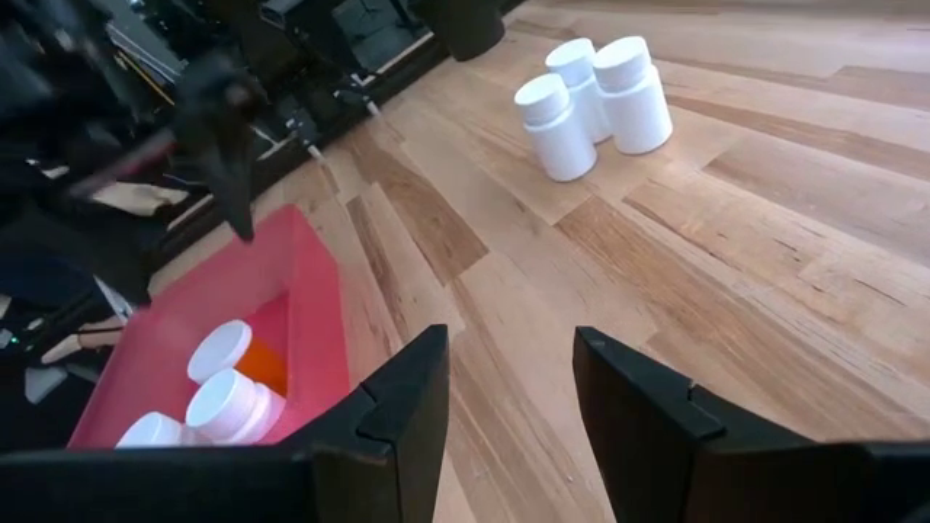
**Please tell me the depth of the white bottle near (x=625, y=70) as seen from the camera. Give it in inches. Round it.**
About 12 inches

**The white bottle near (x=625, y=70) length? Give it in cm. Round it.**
About 8 centimetres

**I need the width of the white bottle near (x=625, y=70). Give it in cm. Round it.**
About 4 centimetres

